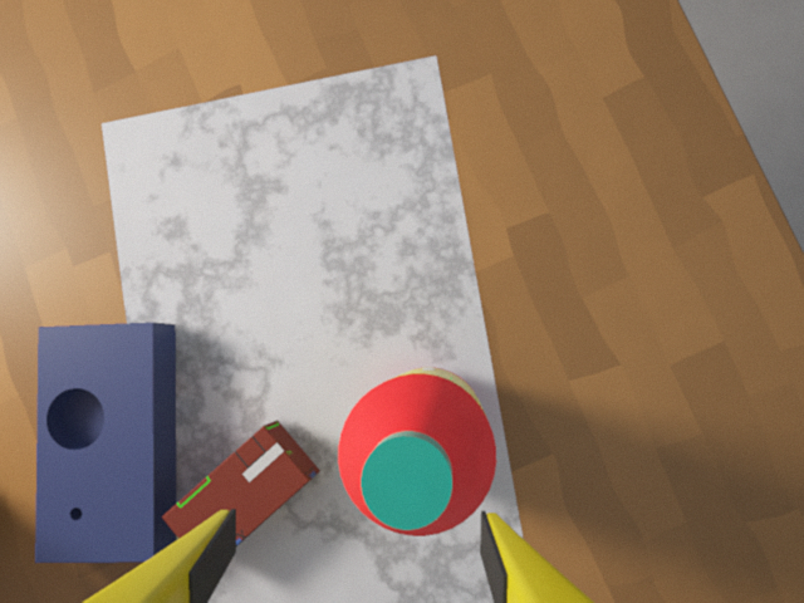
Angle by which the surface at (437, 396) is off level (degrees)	61
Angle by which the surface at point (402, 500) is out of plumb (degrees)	90
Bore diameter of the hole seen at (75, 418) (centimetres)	4
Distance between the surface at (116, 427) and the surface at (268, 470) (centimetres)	10
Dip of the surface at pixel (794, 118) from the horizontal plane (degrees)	0
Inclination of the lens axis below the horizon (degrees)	83
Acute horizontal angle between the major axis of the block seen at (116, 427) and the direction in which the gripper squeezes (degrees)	87
